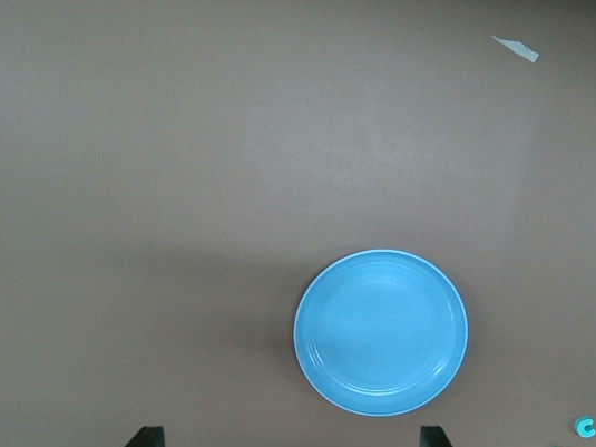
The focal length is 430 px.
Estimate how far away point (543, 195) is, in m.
0.487
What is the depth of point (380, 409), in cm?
51.1
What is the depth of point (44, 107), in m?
0.477
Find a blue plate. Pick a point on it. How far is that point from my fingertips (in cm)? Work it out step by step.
Where the fingertips would meet: at (293, 435), depth ≈ 16.4 cm
Blue plate: at (380, 333), depth ≈ 51.3 cm
Ahead = object depth − fingertip depth = 51.3 − 16.4 = 34.9 cm
Right of the fingertips ≈ 8.1 cm
Down from the fingertips ≈ 1.0 cm
Total distance = √(ahead² + right² + down²) = √(34.9² + 8.1² + 1.0²) = 35.8 cm
